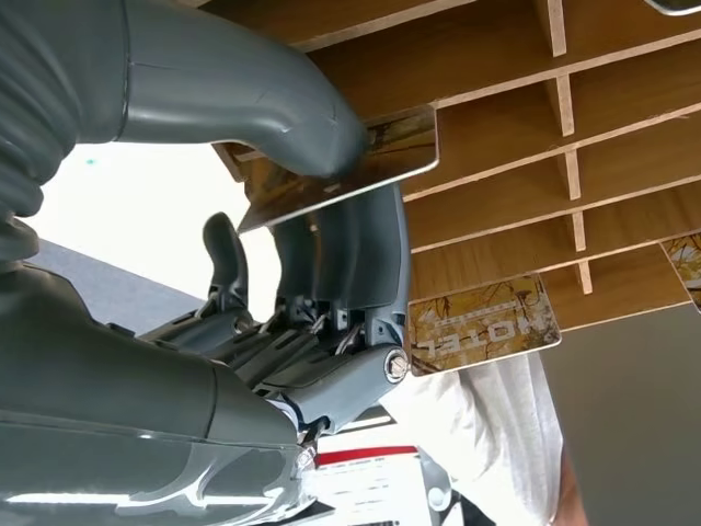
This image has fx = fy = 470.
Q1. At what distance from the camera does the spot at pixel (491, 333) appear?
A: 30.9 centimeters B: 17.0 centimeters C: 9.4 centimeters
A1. B

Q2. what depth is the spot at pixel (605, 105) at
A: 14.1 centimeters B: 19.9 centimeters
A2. A

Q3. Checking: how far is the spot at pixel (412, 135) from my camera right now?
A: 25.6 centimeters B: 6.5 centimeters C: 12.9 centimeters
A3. C

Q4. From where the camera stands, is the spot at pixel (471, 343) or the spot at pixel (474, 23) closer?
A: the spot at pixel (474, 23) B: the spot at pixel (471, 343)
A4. A

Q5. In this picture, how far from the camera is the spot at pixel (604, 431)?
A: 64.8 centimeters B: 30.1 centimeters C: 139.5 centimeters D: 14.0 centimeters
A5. B

